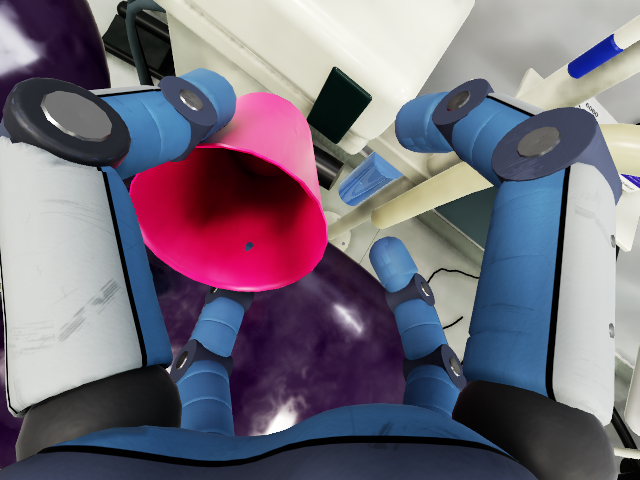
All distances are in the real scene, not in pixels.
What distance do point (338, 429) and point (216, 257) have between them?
125mm

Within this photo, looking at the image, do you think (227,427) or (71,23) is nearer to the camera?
(227,427)

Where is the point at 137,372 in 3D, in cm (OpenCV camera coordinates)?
(-2.5, 1.8, 4.6)

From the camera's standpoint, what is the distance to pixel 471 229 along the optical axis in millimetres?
937

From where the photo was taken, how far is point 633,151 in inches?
12.36

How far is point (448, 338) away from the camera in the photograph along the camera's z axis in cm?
120.8

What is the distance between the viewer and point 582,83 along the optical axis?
342 mm

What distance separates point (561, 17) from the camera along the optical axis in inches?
21.67

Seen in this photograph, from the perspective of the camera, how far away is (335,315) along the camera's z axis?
0.549m

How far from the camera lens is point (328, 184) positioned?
0.417 m

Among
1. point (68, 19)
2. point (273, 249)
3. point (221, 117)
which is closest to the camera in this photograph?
point (221, 117)

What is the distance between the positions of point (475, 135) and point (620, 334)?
1584 mm

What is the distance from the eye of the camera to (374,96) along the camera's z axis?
38.6 cm

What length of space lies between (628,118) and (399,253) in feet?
2.485

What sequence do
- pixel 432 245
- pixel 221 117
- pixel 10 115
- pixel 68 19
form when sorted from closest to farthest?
1. pixel 10 115
2. pixel 221 117
3. pixel 68 19
4. pixel 432 245

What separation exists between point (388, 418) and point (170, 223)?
12.5 centimetres

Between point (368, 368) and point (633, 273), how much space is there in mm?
886

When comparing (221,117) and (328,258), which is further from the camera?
(328,258)

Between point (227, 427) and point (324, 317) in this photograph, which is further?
point (324, 317)

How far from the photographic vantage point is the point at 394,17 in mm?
380

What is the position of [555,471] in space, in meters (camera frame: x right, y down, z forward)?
(0.027, 0.026, 0.037)

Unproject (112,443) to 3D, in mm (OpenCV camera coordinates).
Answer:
(-23, 22, 36)

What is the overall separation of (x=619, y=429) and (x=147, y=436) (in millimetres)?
1786
